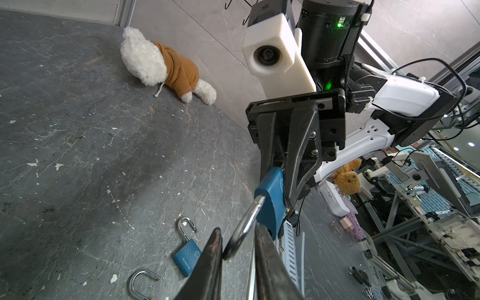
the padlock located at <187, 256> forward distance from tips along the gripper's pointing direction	0.10 meters
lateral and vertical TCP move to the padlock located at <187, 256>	left by 0.08 meters, down by 0.17 meters
